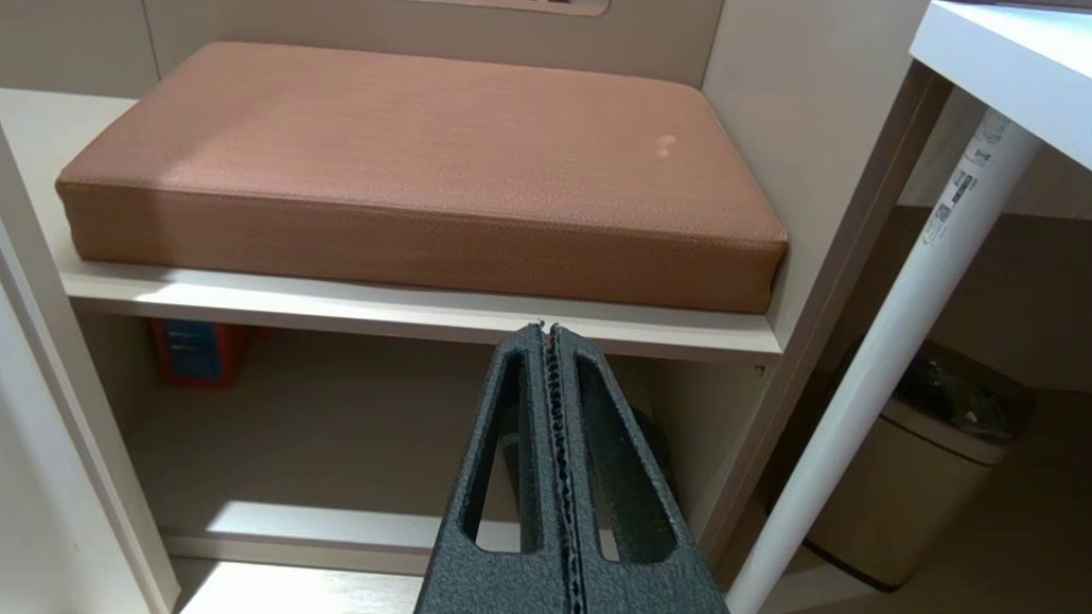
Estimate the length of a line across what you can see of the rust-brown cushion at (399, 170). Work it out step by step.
Actual span ≈ 67.5 cm
Opposite edges: (89, 145), (765, 200)
Span in the image = sqrt((765 - 89)^2 + (200 - 145)^2) = 678 px
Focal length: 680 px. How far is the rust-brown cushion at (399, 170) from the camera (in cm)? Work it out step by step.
Depth = focal length * actual span / span in the image = 680 * 67.5 / 678 = 67.7 cm
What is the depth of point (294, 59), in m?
0.88
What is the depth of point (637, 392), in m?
1.11
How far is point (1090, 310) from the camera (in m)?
1.19
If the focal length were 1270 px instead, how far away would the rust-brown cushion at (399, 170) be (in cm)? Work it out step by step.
Depth = focal length * actual span / span in the image = 1270 * 67.5 / 678 = 126.4 cm
